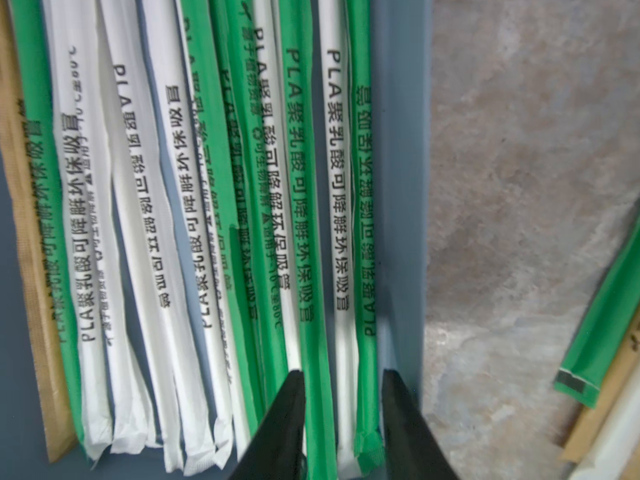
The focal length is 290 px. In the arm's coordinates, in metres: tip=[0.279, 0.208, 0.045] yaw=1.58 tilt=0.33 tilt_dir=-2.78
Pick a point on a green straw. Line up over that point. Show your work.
Green straw: at (27, 18)
Where the gripper would land: (365, 335)
Offset right in the image ≈ -0.119 m
Offset up in the image ≈ 0.115 m
Image right, in the arm's axes = (cos(yaw), sin(yaw)) = (cos(1.58), sin(1.58)) = (-0.009, 1.000)
Image up, in the arm's axes = (-sin(yaw), cos(yaw)) = (-1.000, -0.009)
Move = offset right · image right + offset up · image up = -0.119 · (-0.009, 1.000) + 0.115 · (-1.000, -0.009) = (-0.114, -0.120) m
Target = tip + move = (0.279, 0.208) + (-0.114, -0.120) = (0.165, 0.088) m
Length of the move = √((-0.114)² + (-0.120)²) = 0.166 m
Lined up already (within 0.02 m)? 0.166 ≥ 0.02, so no
